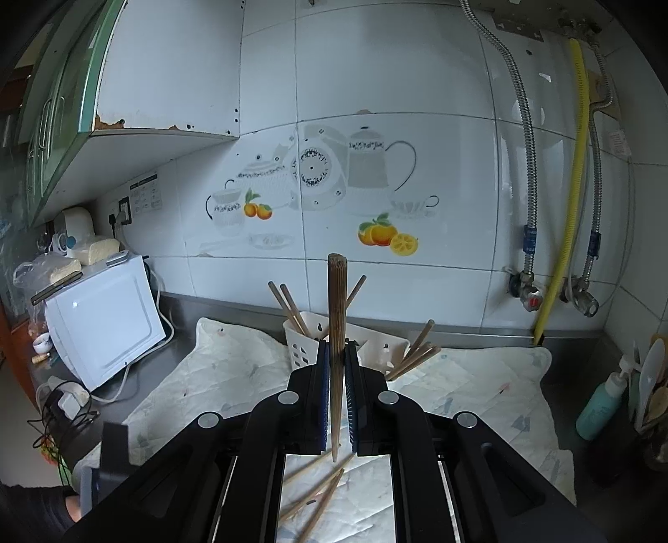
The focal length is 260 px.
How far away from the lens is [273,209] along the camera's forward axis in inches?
17.82

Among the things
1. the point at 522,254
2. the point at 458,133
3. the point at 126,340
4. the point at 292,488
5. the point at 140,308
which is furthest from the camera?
the point at 140,308

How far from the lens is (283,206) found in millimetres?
444

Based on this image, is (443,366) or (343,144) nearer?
(343,144)

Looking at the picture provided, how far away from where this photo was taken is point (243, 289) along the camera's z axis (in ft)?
1.789

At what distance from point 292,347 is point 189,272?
1.220 ft

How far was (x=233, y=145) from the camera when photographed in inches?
16.78

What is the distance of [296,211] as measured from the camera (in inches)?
17.35

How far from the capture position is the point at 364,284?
453 millimetres

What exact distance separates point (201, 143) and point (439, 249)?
0.471m

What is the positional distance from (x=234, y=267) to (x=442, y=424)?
53.1cm

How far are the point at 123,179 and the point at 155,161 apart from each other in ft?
0.703

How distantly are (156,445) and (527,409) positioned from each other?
65.2cm

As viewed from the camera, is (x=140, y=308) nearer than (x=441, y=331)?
No

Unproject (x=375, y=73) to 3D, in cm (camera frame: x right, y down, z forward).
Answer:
(7.0, -34.0, 30.9)

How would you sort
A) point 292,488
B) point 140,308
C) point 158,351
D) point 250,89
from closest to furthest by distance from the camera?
point 292,488 → point 250,89 → point 140,308 → point 158,351

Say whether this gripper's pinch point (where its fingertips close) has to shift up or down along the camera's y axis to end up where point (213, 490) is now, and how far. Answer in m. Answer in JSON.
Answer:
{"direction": "down", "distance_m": 0.018}

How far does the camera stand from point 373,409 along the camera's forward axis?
0.074 metres

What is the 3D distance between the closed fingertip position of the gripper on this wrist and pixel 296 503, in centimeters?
27.3

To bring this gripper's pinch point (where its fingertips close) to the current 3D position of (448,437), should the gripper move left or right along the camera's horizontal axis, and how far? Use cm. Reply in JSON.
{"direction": "right", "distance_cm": 3.4}

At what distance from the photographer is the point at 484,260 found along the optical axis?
370 mm

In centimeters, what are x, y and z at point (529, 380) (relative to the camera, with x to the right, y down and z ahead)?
(38.7, 19.0, 37.1)

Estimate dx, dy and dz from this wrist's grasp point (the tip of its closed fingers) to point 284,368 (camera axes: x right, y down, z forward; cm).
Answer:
(-10.3, 14.0, 38.3)

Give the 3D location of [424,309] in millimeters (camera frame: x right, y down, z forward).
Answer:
(163, 45, 435)

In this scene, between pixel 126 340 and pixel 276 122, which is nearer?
pixel 276 122

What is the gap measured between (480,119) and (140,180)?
0.818 metres

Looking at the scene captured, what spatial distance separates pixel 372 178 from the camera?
1.252ft
